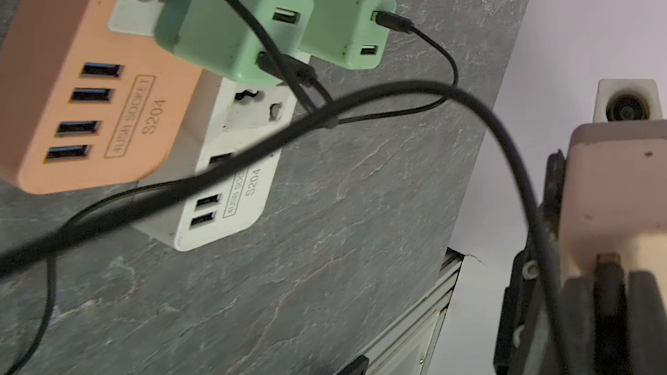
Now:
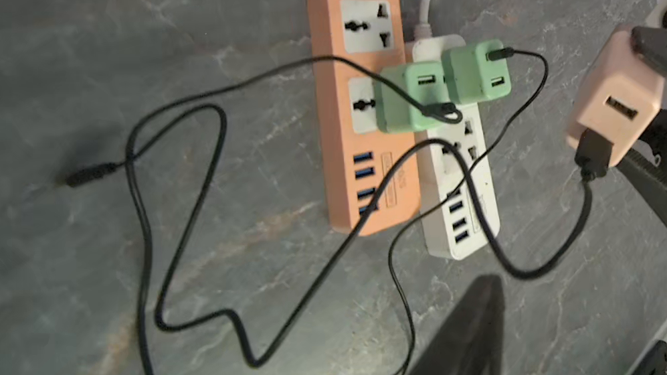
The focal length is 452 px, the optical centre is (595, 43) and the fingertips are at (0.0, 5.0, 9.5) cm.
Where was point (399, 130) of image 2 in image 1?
[197, 61]
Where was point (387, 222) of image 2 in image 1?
[89, 180]
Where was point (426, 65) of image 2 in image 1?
out of view
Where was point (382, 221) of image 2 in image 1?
[81, 175]
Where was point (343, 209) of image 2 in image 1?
[12, 134]
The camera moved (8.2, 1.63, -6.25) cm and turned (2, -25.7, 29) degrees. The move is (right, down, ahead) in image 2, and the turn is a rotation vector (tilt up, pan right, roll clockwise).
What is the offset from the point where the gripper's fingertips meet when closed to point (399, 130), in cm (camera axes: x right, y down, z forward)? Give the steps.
Same point in image 1: (197, 61)
Lens distortion: small
With the camera's turn undone = (197, 61) rotated by (-2, 25.7, -29) degrees = (507, 179)
Parallax in x = 507 - 399 = 108 px
Pixels from centre = 507 - 595 = -88 px
Depth = (focal length · move right - pixels from centre · move ahead) / parallax = (452 · 8.2 - (-88) · (-6.25)) / 108 = (3706.4 - 550) / 108 = 3156.4 / 108 = 29.2 cm
Right of the camera ≈ -12.7 cm
Down from the camera ≈ 5.2 cm
From the fingertips = (right, down, depth) - fingertips = (-12.7, 5.2, 29.2) - (0.0, 5.0, 9.5) = (-12.7, 0.2, 19.7) cm
Would closing now pinch that exact spot? no
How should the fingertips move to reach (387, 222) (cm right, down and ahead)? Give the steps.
Same point in image 1: (89, 180)
Lens distortion: small
With the camera's turn undone = (89, 180) rotated by (-2, 25.7, -29) degrees = (488, 291)
Parallax in x = 488 - 387 = 101 px
Pixels from centre = 488 - 595 = -107 px
Depth = (focal length · move right - pixels from centre · move ahead) / parallax = (452 · 8.2 - (-107) · (-6.25)) / 101 = (3706.4 - 668.75) / 101 = 3037.65 / 101 = 30.1 cm
Right of the camera ≈ -13.9 cm
Down from the camera ≈ 11.2 cm
From the fingertips = (right, down, depth) - fingertips = (-13.9, 11.2, 30.1) - (0.0, 5.0, 9.5) = (-13.9, 6.2, 20.6) cm
Would closing now pinch that exact spot? no
